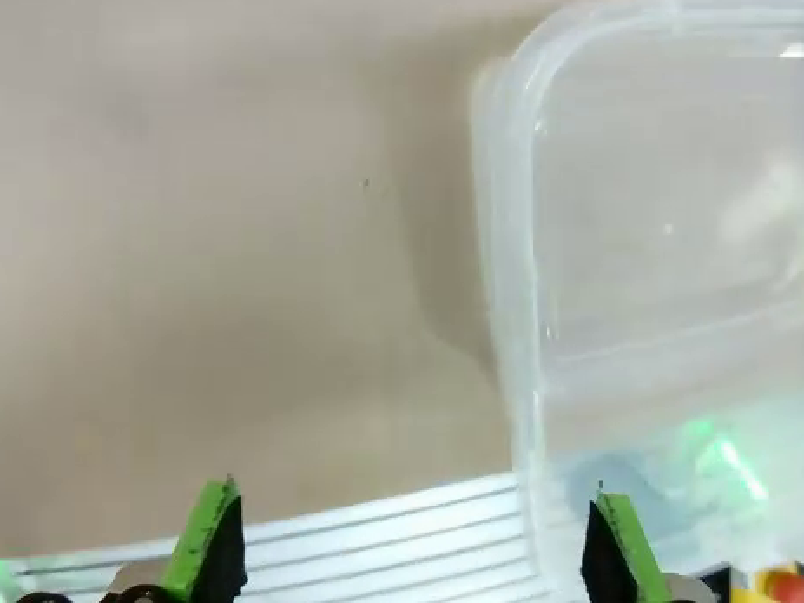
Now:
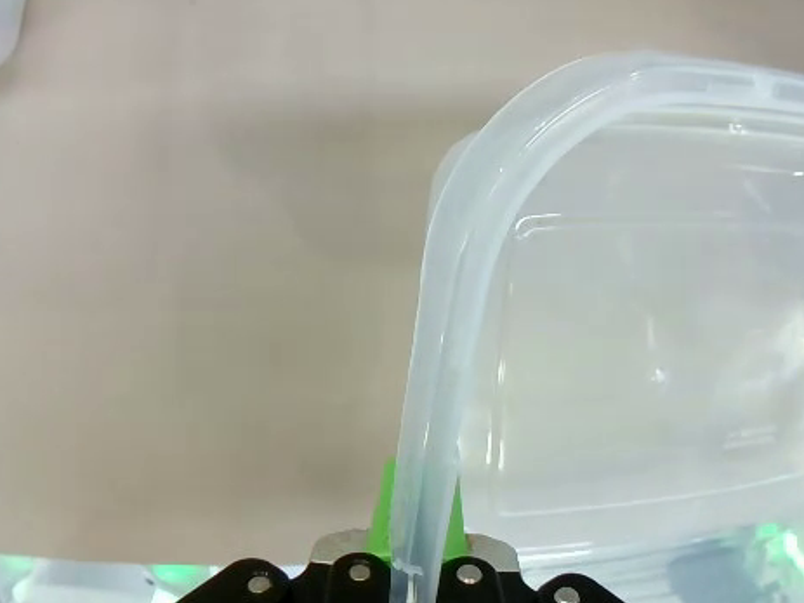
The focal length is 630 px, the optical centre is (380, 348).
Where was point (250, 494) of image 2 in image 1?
out of view
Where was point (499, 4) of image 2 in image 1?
out of view
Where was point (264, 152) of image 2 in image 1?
out of view
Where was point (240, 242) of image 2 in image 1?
out of view
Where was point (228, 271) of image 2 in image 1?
out of view
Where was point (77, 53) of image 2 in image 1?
out of view
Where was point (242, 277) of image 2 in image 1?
out of view
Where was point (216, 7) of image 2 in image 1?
out of view
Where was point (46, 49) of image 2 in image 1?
out of view
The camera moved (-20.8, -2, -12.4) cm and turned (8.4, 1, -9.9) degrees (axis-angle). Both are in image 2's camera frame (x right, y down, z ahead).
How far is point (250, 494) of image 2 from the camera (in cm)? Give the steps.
Match in image 1: out of view, so can't triangulate
Estimated depth ~ 37.7 cm
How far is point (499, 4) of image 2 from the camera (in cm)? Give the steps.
Match in image 1: out of view, so can't triangulate
Estimated depth ~ 29.7 cm
